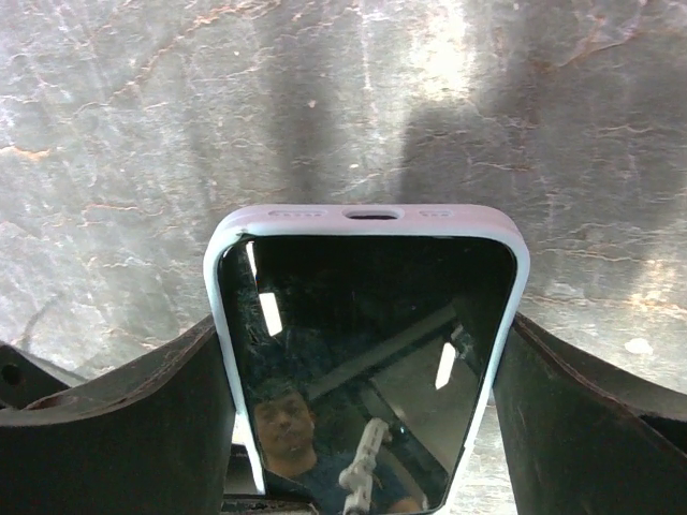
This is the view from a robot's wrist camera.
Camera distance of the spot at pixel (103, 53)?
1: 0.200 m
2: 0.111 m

1

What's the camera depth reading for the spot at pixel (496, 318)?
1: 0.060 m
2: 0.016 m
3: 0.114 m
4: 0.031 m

3

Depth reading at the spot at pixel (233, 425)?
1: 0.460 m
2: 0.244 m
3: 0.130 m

3

